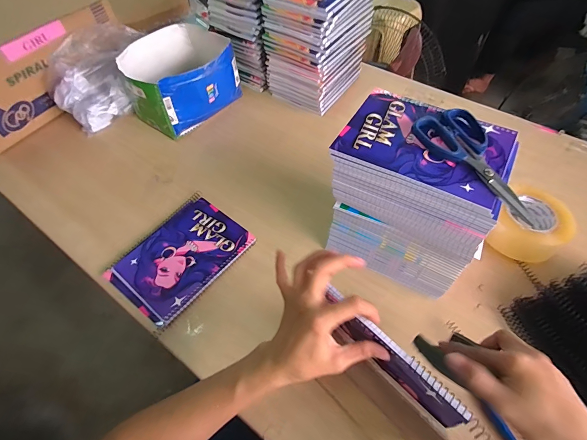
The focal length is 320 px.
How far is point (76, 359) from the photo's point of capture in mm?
1607

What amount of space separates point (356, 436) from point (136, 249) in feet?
1.472

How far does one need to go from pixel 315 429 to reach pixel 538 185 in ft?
2.235

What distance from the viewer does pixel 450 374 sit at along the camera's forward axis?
318 millimetres

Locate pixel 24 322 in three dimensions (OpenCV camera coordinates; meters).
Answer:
(-1.394, 0.533, 1.668)

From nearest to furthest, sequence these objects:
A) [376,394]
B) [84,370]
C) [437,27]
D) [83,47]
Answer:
[376,394]
[83,47]
[84,370]
[437,27]

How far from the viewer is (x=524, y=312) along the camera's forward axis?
486 millimetres

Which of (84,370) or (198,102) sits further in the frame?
(84,370)

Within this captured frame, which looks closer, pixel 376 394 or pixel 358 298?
pixel 358 298

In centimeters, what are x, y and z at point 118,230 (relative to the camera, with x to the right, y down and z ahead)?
(-32.8, 2.0, 60.6)

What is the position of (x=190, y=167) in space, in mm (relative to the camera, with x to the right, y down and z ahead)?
(-227, -116, 706)

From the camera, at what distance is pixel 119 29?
0.805 meters

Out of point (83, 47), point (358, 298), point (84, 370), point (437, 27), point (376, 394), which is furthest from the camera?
point (437, 27)

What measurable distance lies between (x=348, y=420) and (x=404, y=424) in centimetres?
7.0

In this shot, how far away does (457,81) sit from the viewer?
2113 millimetres

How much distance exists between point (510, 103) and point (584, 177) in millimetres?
2122

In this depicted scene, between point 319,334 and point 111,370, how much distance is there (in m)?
1.694

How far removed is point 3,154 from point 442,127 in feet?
3.030

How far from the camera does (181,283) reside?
1.728 ft

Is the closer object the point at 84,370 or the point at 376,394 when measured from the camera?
the point at 376,394

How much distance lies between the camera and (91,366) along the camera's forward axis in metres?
1.589

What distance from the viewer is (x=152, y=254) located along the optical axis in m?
0.560

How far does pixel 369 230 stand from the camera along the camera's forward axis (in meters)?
0.489
